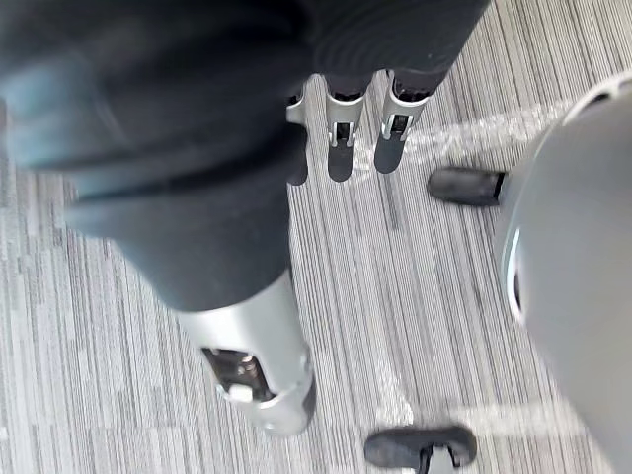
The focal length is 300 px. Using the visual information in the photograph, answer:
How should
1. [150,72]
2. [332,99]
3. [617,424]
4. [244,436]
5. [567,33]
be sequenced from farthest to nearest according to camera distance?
[244,436]
[567,33]
[617,424]
[332,99]
[150,72]

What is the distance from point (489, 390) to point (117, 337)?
78.3 cm

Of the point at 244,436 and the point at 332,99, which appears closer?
the point at 332,99

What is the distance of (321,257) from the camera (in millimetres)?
577

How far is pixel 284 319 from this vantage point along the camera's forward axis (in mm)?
61

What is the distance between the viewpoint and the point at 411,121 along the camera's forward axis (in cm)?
14.3

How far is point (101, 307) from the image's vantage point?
2.399ft

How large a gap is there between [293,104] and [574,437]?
2.128 feet

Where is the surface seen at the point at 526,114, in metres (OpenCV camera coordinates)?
(0.362, -0.221, 0.494)

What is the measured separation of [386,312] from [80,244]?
75.6 cm

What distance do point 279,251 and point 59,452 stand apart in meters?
1.084

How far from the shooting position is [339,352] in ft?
1.849

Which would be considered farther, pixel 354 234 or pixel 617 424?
pixel 354 234

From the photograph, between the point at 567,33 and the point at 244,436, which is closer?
the point at 567,33

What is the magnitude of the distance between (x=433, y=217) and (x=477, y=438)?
0.377 m

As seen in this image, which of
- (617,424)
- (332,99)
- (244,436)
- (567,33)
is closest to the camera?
(332,99)

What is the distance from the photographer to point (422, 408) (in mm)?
522

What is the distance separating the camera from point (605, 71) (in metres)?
0.463

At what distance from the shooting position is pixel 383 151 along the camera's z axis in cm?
16.6

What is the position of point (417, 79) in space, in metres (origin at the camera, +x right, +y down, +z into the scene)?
(0.038, -0.058, 0.104)

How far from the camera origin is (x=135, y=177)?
3.9 centimetres

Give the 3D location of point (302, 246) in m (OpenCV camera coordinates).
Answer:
(-0.009, -0.004, 0.588)

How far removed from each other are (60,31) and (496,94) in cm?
63.6
